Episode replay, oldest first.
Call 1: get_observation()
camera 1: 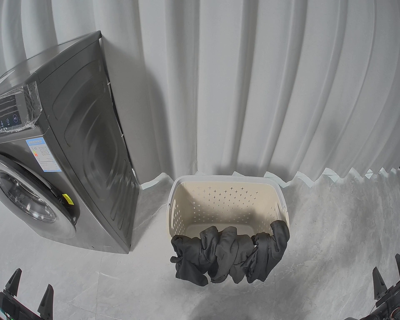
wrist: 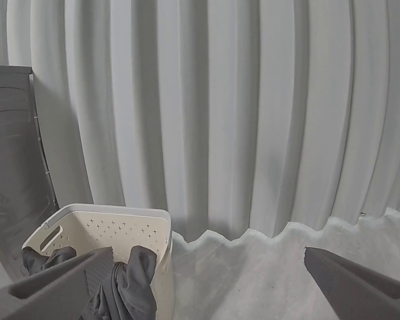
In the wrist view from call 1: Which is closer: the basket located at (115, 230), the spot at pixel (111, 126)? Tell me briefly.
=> The basket located at (115, 230).
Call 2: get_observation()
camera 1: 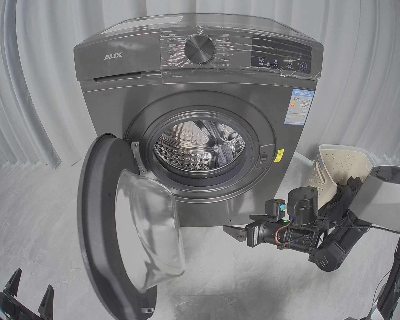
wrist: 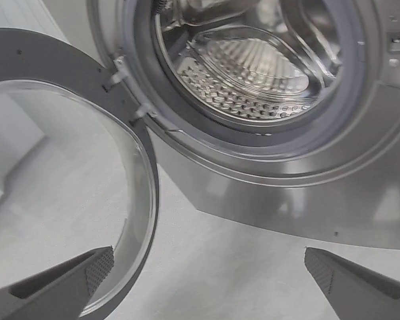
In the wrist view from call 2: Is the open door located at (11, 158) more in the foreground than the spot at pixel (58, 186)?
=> No
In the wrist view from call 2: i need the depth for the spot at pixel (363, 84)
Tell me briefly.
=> 6.7 inches from the camera.
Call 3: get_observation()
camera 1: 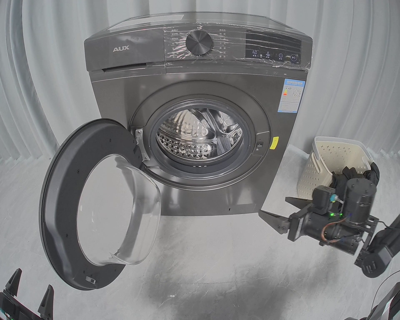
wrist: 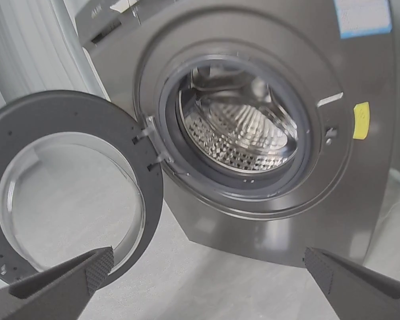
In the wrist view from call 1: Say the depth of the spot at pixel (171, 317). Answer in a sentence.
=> I'd estimate 23.2 inches.
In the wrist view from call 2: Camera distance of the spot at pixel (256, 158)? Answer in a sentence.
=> That's 13.3 inches.
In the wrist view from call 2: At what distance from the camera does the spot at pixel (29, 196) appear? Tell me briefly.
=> Maybe 65.4 inches.
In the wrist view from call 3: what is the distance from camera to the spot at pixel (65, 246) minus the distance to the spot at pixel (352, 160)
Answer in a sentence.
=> The spot at pixel (65, 246) sits 29.4 inches further back.
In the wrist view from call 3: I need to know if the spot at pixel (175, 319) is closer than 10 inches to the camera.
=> No
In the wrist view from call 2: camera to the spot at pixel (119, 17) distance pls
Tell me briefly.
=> Depth: 9.9 inches.
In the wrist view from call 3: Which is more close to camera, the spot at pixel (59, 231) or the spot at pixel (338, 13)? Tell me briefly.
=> The spot at pixel (338, 13).
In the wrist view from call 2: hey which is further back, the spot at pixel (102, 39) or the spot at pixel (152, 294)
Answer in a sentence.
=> The farther one is the spot at pixel (152, 294).
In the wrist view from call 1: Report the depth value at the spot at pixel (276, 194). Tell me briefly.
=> 33.9 inches or so.
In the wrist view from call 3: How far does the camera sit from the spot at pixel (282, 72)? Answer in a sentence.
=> The spot at pixel (282, 72) sits about 10.9 inches away.
